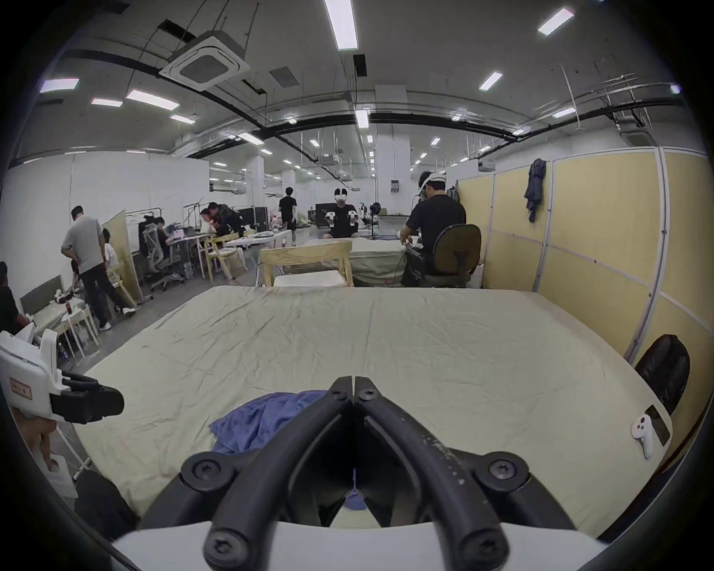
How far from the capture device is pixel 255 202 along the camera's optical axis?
23.541ft

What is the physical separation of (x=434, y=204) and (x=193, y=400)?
5.485ft

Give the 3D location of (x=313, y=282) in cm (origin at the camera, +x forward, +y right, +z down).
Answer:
(131.8, -27.3, -1.7)

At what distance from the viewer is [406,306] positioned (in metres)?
0.881

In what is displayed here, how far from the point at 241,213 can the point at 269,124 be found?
3046 mm

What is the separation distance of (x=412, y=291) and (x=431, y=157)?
7.980m

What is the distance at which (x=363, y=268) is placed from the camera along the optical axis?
2.068 metres

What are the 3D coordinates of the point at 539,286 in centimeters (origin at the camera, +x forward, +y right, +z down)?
(126.1, 141.2, 0.3)

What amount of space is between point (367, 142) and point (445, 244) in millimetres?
6930

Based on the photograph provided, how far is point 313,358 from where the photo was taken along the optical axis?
57.7 centimetres

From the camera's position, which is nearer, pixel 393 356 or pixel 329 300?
pixel 393 356

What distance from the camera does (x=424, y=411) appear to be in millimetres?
387

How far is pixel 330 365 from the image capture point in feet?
1.790

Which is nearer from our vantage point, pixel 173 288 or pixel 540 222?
pixel 540 222

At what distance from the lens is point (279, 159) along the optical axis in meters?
7.099

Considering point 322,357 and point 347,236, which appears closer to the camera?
point 322,357

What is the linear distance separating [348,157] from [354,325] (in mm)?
8040

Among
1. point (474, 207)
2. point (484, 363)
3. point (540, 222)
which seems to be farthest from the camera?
point (474, 207)

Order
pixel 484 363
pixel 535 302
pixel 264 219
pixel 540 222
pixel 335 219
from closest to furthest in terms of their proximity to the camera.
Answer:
pixel 484 363, pixel 535 302, pixel 540 222, pixel 335 219, pixel 264 219

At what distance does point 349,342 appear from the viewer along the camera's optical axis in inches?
25.55

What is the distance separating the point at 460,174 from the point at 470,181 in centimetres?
62.2

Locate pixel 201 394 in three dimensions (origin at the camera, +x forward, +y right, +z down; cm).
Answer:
(40.8, -40.0, 27.8)

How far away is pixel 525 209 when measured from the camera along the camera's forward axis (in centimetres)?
140.8
